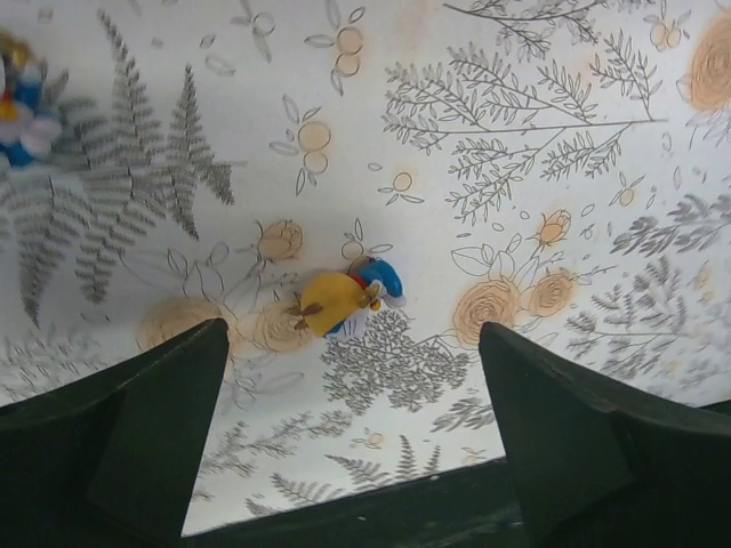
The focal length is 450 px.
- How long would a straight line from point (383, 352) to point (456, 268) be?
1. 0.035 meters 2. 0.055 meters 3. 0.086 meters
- 2. 0.055 meters
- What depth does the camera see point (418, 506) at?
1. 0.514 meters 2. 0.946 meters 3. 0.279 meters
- 3. 0.279 meters
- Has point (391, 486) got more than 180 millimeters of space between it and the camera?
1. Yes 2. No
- 1. Yes
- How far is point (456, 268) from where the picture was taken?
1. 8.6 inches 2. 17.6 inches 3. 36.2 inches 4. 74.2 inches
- 1. 8.6 inches
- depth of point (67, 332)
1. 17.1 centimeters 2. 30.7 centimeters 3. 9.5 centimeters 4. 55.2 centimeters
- 1. 17.1 centimeters
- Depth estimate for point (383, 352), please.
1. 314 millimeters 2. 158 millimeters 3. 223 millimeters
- 3. 223 millimeters
